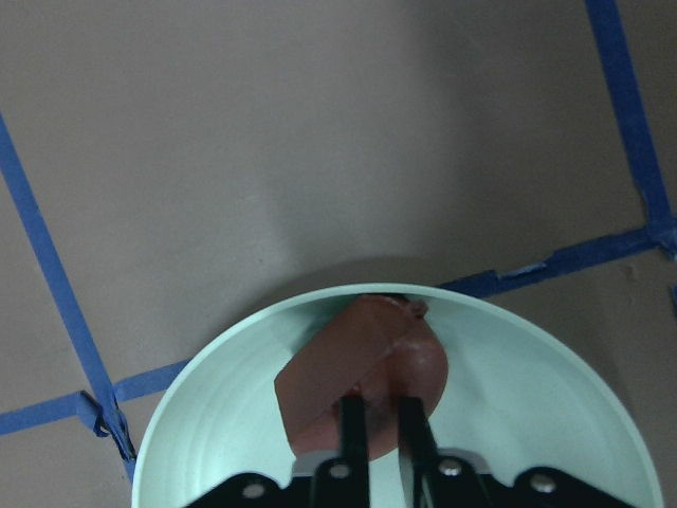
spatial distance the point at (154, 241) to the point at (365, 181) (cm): 9.0
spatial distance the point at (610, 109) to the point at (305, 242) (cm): 12.3
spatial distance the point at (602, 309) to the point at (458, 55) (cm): 11.0
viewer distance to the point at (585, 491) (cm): 10.3
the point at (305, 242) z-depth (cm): 19.6
